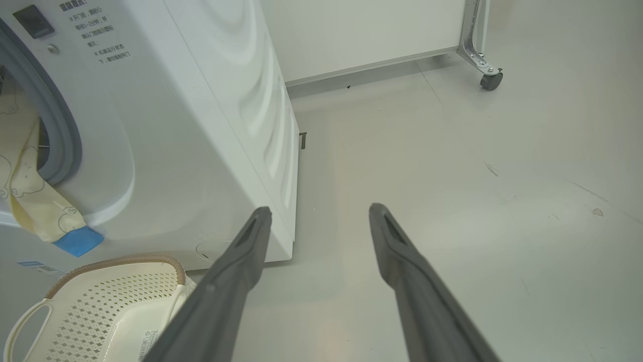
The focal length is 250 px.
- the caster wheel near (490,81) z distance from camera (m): 0.745
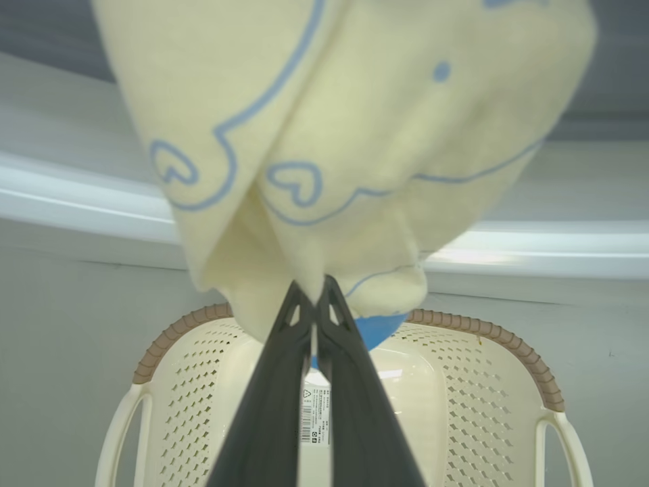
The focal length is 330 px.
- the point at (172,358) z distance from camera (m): 0.226
